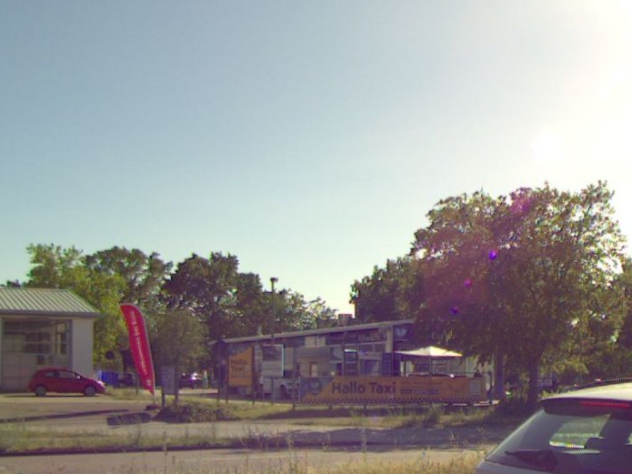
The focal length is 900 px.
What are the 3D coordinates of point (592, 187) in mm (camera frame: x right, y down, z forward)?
(10345, -1813, 33064)

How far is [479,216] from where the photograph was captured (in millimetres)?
32459

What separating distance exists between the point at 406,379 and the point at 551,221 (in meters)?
8.28

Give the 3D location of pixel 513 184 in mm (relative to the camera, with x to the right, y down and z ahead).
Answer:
(7309, -1890, 32845)

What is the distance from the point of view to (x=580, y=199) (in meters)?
33.0

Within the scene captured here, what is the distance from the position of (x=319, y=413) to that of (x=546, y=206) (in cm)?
1043

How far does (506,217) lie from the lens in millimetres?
32525

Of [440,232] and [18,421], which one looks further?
[440,232]

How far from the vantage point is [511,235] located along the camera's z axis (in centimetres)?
3239

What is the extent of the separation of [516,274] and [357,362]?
13201 mm

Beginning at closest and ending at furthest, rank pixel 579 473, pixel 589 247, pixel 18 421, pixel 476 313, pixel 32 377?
1. pixel 579 473
2. pixel 18 421
3. pixel 476 313
4. pixel 589 247
5. pixel 32 377

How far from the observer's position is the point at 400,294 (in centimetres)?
3278

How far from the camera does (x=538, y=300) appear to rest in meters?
30.0

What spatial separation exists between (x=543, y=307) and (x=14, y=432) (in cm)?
1826

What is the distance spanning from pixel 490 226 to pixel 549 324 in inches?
161

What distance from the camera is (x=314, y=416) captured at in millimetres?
29748

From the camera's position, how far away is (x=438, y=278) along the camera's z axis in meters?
33.0

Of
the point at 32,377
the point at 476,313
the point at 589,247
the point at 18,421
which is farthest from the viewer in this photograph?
the point at 32,377

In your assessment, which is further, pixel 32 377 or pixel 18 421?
pixel 32 377

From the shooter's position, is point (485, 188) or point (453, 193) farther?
point (485, 188)

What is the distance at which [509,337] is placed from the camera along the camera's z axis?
97.4ft

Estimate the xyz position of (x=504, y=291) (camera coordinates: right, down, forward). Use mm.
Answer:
(6806, 1838, 31731)

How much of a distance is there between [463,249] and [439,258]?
3.43 metres
